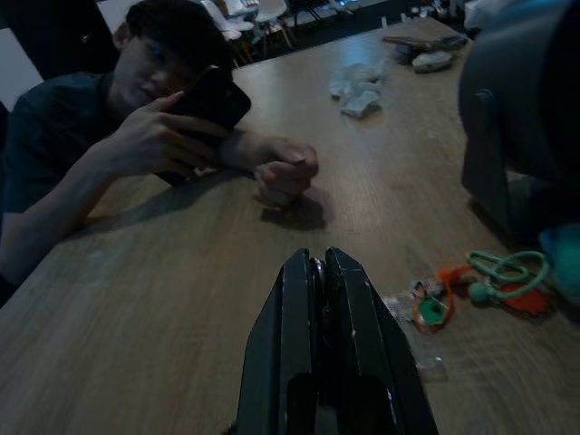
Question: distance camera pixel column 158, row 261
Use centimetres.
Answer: I'd say 36.5 cm.

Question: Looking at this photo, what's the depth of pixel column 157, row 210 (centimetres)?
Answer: Depth: 45.6 cm.

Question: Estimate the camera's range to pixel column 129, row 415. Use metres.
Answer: That's 0.233 m.

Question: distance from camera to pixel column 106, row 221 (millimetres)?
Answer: Around 471 mm.

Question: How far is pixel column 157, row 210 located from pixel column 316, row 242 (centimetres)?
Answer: Around 23.5 cm.

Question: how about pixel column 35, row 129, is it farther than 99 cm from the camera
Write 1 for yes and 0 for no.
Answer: 0

